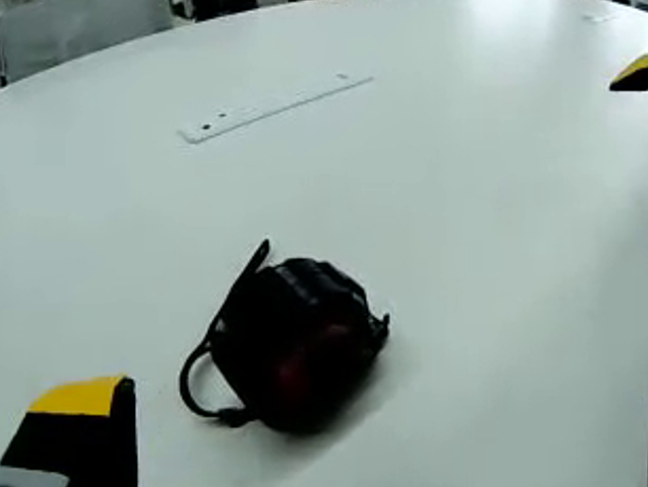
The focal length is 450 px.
**What's the distance to the black bag seen at (297, 339) from the camera position, in centimetres? Answer in JSON.**
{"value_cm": 21.8}

**What's the range from the camera to the spot at pixel (320, 111), in centimetres? Answer in JSON.**
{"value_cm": 57.3}

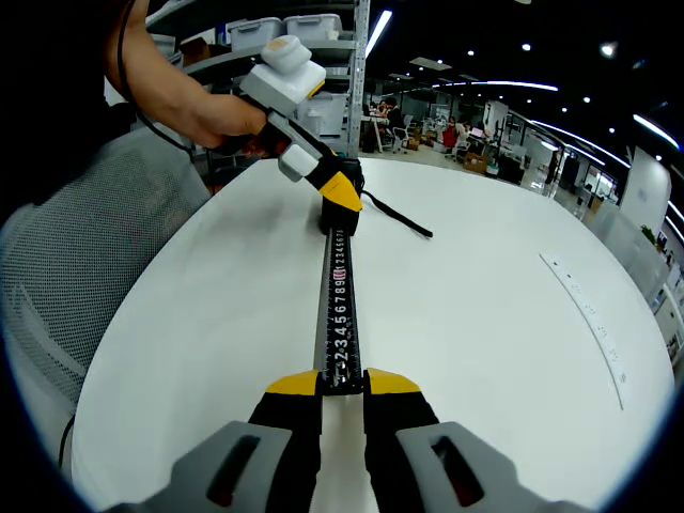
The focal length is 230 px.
**What's the distance to the case seen at (340, 214) from the camera position, in centimetres? Answer in JSON.**
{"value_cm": 25.7}

**What's the range from the camera to the blade seen at (340, 310), in centimetres? Answer in JSON.**
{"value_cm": 15.7}

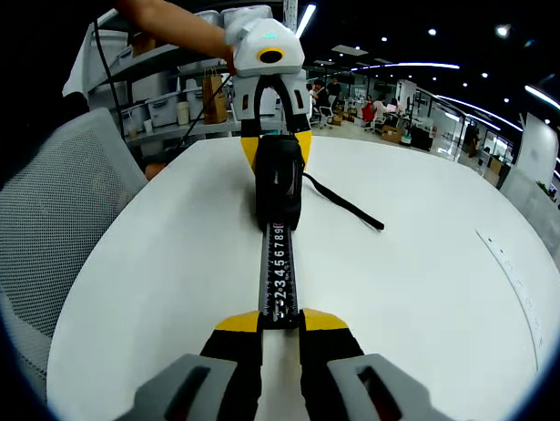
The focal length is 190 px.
**What's the distance to the blade seen at (279, 268) from the camera position, in centimetres? Answer in JSON.**
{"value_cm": 14.6}

**What's the range from the camera to the spot at pixel (349, 229), in centimetres? Answer in JSON.**
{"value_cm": 21.0}

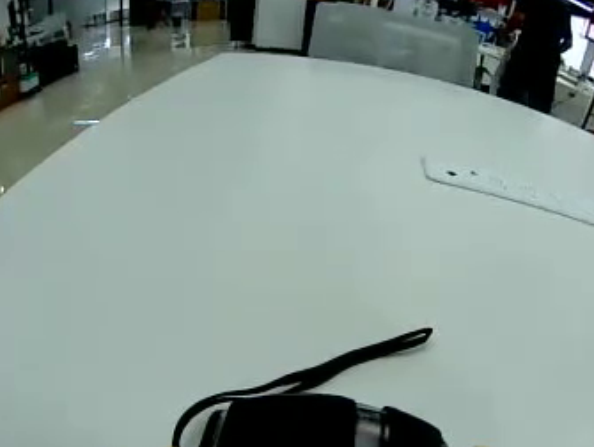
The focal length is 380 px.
**What's the distance to the spot at pixel (511, 329) from the camera position, in centimetres? Answer in JSON.**
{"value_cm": 22.7}

**What's the range from the camera to the spot at pixel (71, 295), in centimetres? Answer in JSON.**
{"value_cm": 23.4}

